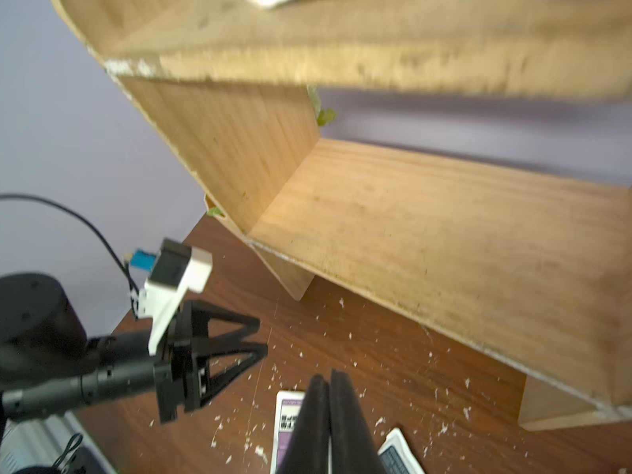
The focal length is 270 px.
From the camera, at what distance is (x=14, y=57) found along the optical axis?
435mm

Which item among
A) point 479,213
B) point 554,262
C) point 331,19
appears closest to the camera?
point 331,19

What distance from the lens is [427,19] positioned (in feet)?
0.329

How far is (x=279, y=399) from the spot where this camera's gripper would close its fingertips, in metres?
0.410

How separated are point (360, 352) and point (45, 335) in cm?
40.6

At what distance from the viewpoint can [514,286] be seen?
0.838 feet

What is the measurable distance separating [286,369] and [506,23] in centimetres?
49.4

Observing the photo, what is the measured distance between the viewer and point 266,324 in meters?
0.535

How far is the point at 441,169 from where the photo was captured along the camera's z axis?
1.161 feet

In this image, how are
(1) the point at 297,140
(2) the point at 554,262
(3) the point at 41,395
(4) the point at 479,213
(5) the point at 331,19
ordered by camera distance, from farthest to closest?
(1) the point at 297,140, (4) the point at 479,213, (2) the point at 554,262, (3) the point at 41,395, (5) the point at 331,19

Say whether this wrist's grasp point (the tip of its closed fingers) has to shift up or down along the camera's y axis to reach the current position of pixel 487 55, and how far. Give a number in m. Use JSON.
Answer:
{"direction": "up", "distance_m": 0.105}

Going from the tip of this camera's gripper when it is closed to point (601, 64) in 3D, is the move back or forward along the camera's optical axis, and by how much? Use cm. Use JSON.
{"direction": "back", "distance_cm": 2.2}

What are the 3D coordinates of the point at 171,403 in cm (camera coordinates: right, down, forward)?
(-13.6, 14.6, 24.8)

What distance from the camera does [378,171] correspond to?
15.15 inches

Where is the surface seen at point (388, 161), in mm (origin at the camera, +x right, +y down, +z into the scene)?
(105, -102, 390)

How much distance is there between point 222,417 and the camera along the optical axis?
44.9 cm

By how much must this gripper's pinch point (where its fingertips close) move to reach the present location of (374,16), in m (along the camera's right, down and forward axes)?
(0.026, -0.139, 0.019)

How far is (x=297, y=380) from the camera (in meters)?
0.458

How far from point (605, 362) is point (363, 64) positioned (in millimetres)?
272

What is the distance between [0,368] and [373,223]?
1.118ft

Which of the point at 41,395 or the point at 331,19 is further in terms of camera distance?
the point at 41,395

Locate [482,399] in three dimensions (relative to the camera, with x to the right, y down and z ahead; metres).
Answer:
(0.239, 0.219, 0.386)

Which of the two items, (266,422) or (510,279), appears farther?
(266,422)

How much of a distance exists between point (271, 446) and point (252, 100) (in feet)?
1.527

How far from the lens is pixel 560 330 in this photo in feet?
0.741

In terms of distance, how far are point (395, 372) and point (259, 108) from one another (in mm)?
421

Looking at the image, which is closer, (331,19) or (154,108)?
(331,19)
